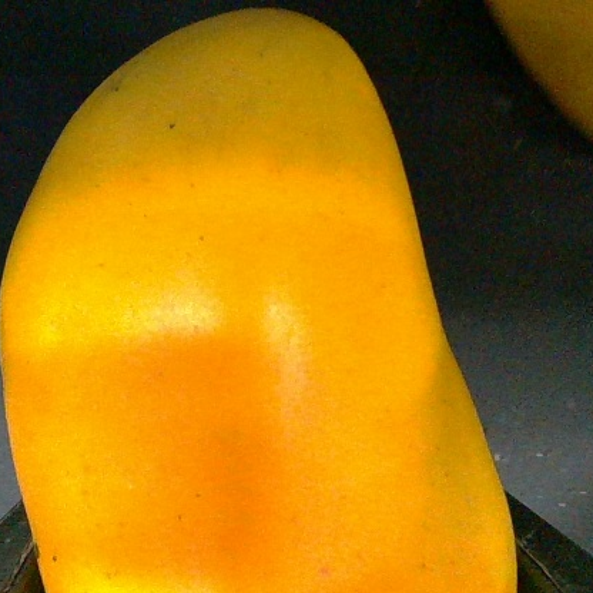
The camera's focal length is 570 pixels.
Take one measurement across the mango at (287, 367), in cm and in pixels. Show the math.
Physical size ≈ 5.4 cm
Edge pixels: (11, 435), (443, 329)
Size in pixels = sqrt((443 - 11)^2 + (435 - 329)^2) = 445 px
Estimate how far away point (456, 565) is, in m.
0.062
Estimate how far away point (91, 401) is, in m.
0.063
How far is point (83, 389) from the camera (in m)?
0.064
